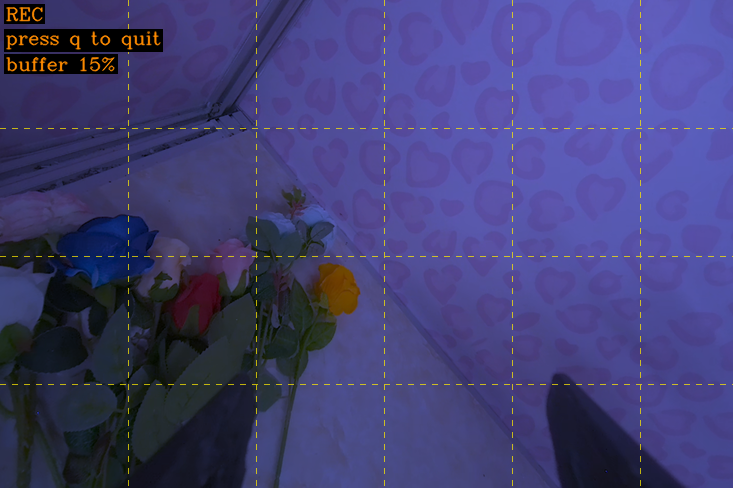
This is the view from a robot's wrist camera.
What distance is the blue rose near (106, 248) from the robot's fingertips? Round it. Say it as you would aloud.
twenty-eight centimetres
